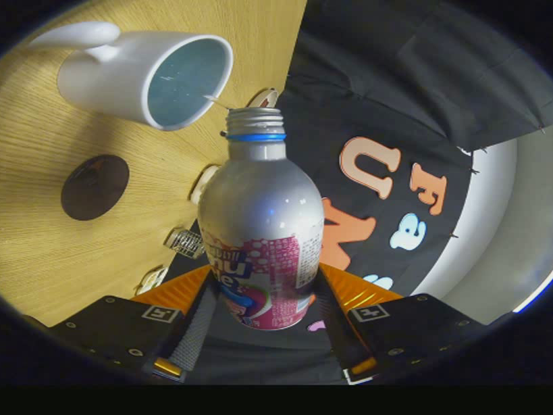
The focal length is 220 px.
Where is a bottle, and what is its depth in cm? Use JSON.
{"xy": [262, 206], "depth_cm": 9.1}
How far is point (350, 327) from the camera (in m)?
0.062
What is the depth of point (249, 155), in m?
0.100
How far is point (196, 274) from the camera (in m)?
0.121
